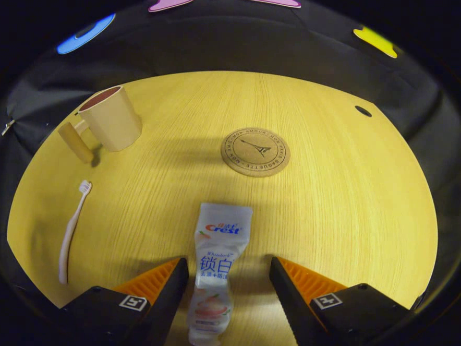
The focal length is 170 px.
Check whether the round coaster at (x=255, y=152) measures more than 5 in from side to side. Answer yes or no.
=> No
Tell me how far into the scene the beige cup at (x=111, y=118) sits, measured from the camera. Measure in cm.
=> 16.7
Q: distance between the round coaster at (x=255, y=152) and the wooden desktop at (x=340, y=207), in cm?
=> 13.8
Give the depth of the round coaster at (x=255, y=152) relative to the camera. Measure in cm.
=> 21.3
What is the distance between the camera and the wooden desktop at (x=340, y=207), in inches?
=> 6.8
